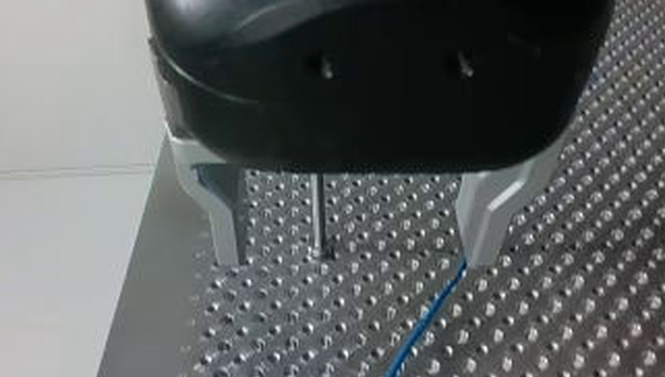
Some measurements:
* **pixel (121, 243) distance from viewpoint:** 1.48 metres
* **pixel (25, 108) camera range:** 1.51 metres
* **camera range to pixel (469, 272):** 0.41 metres
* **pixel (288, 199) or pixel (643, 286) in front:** Pixel (643, 286)
